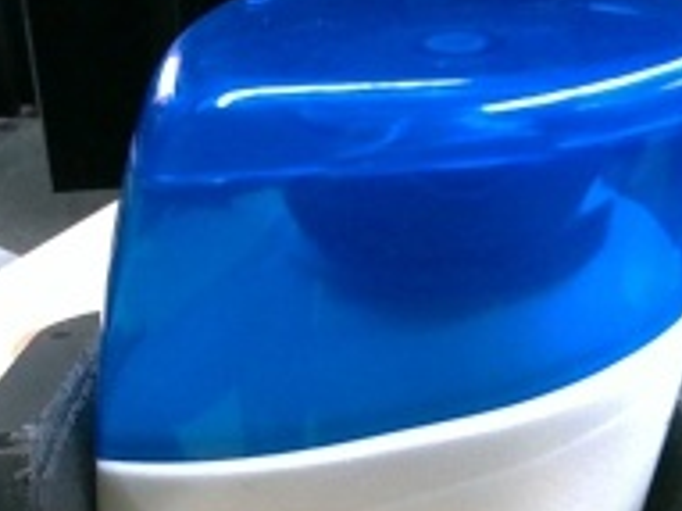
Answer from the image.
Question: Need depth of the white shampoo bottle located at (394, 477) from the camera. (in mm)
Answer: about 64 millimetres

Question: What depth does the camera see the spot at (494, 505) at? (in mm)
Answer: about 66 millimetres

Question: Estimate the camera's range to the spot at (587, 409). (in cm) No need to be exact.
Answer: about 7 centimetres

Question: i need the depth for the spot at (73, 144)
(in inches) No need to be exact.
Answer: about 67 inches

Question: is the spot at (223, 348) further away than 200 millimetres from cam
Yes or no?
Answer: no

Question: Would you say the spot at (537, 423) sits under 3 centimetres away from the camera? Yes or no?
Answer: no

